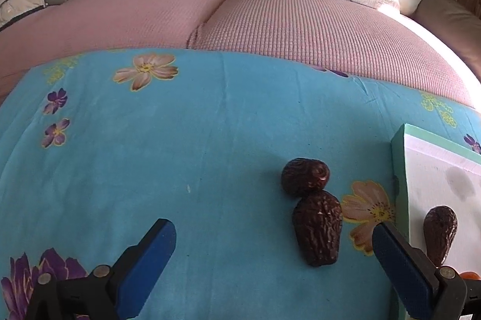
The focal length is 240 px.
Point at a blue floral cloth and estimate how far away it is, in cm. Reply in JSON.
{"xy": [102, 145], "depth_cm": 18.7}
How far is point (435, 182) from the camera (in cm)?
21.9
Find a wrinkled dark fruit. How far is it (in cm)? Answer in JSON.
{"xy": [316, 218], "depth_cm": 15.7}
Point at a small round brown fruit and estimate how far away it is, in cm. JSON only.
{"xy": [303, 176], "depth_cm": 17.0}
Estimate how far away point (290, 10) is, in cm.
43.4
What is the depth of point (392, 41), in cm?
41.6
